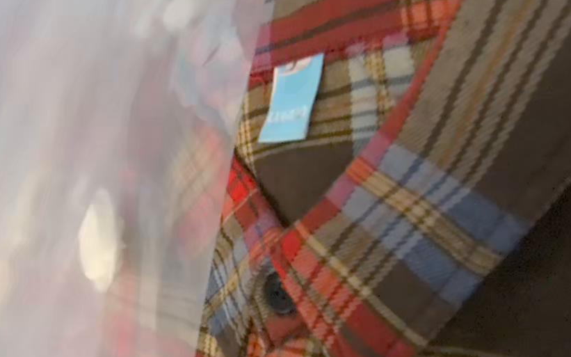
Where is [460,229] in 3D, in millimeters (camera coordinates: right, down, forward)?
(44, 14, 140)

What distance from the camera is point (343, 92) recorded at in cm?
17.8

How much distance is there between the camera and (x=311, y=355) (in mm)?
155

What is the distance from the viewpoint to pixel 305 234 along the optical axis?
6.37 inches

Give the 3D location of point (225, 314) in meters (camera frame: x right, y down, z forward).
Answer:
(-0.024, 0.052, 0.187)

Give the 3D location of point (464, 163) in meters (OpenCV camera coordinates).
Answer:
(0.045, -0.002, 0.142)

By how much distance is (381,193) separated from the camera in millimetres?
152

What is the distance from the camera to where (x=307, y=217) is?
0.540 feet

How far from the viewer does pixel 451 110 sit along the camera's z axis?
5.79 inches

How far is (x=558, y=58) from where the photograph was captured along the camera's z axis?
0.447 ft

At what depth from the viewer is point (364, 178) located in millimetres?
157

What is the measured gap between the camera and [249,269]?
0.182 metres
